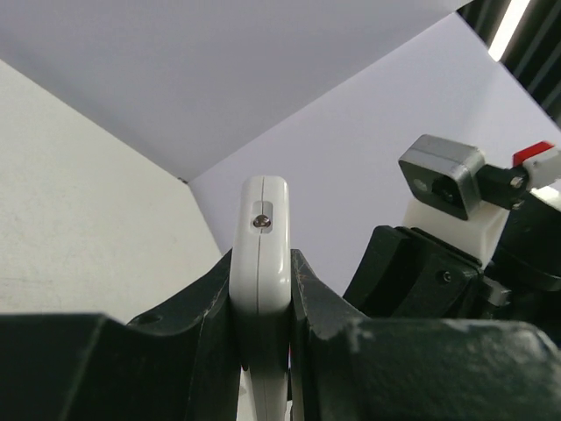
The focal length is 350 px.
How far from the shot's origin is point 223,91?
0.826 meters

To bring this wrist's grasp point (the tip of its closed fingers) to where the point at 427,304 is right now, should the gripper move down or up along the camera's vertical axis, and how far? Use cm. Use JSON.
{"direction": "down", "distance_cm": 3.1}

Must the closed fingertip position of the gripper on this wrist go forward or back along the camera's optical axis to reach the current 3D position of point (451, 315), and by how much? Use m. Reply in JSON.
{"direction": "forward", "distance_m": 0.031}

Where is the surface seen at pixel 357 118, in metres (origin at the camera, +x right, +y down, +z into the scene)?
(0.220, -0.268, 0.964)

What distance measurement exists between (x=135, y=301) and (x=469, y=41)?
104.9cm

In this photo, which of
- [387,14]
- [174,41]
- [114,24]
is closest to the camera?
[114,24]

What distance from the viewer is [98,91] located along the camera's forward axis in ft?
2.219

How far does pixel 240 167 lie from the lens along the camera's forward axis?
3.392 ft

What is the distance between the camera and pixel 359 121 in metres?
0.961

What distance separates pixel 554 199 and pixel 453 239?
0.072m

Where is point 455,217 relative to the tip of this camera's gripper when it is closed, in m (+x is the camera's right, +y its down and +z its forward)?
(0.106, -0.016, 0.047)

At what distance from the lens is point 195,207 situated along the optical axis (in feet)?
3.174

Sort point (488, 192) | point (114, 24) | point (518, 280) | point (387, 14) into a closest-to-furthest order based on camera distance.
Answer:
point (488, 192) < point (518, 280) < point (114, 24) < point (387, 14)

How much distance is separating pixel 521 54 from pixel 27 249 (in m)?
3.030

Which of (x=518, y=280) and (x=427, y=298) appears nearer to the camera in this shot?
(x=427, y=298)

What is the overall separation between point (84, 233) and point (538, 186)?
0.486 metres

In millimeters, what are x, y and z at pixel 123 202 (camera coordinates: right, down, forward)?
(-274, -22, 604)

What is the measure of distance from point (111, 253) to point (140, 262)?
6.3cm

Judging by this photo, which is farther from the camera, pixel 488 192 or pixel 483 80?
pixel 483 80

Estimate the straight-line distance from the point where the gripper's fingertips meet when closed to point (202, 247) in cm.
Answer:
71.1

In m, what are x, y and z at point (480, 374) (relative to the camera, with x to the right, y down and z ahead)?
(0.019, 0.015, 0.032)

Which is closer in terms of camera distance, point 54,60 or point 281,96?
point 54,60

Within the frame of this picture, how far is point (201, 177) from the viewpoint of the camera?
1.063m

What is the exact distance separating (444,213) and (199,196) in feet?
2.984

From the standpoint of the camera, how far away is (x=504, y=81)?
89.4 centimetres

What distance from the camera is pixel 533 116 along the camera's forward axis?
33.77 inches

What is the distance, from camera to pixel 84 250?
1.434 feet
